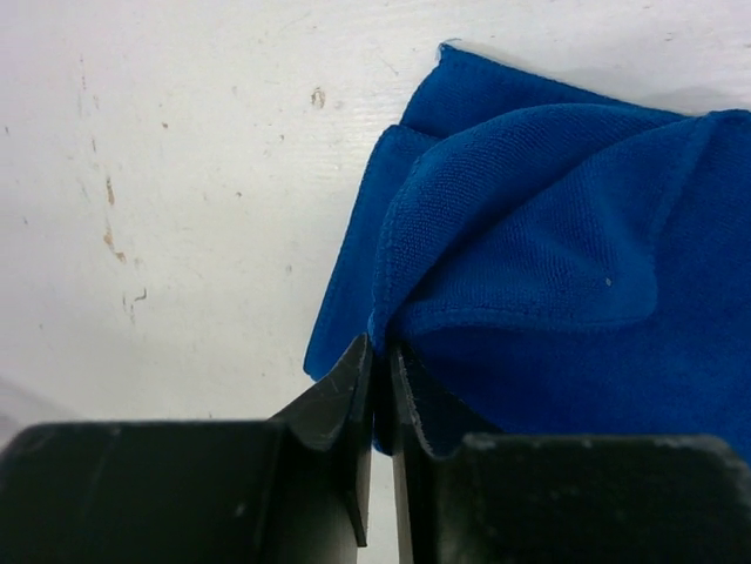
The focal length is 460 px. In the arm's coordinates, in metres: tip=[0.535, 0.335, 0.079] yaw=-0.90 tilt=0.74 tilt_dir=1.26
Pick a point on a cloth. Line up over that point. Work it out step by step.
Cloth: at (396, 282)
Going straight down, the gripper lands at: (444, 297)
Error right in the picture: about 0.006 m, after correcting for the viewing angle (in raw pixels, the point is left of the landing spot)
Error up in the picture: about 0.022 m
Picture right, in the arm's axes = (cos(yaw), sin(yaw)) = (cos(-0.90), sin(-0.90)) = (0.622, -0.783)
Picture up, in the arm's axes = (-sin(yaw), cos(yaw)) = (0.783, 0.622)
Move = error right * picture right + error up * picture up = 0.006 * (0.622, -0.783) + 0.022 * (0.783, 0.622) = (0.021, 0.009) m
Target = tip + move = (0.535, 0.335) + (0.021, 0.009) = (0.556, 0.344) m
Length of the move = sqrt(0.021^2 + 0.009^2) = 0.023 m
Lined up already (within 0.02 m)? 0.023 >= 0.02, so no
